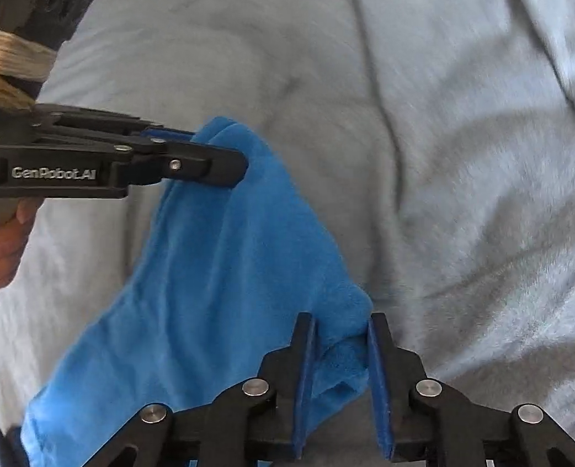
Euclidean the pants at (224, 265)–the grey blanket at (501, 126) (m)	0.155
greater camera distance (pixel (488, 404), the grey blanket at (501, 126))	grey blanket at (501, 126)
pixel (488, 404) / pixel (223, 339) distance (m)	0.131
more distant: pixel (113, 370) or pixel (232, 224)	pixel (113, 370)
